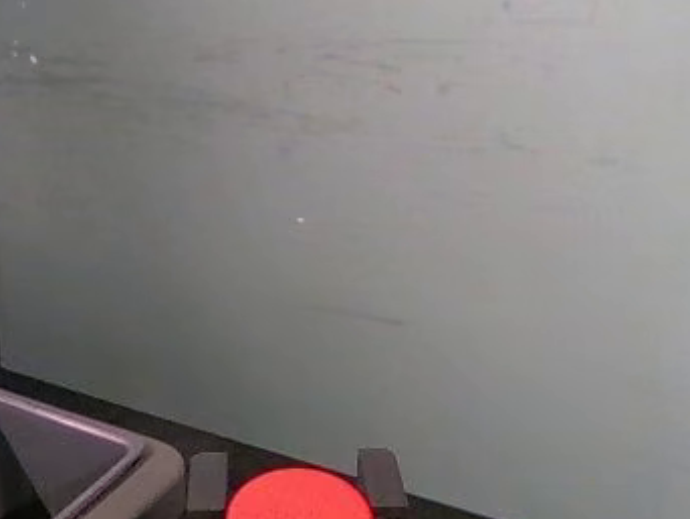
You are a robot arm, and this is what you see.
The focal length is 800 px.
Query: Now find how far pixel (152, 243) is from pixel (126, 483). Report lengths in mm. No need to be exact.
Result: 658 mm
Query: Which has the larger distance to the camera, pixel (97, 380) or pixel (465, 152)?
Result: Pixel (97, 380)
Query: how far away is pixel (517, 39) from the camera in this shot
Report lengths in mm. No need to be exact.
Result: 644 mm
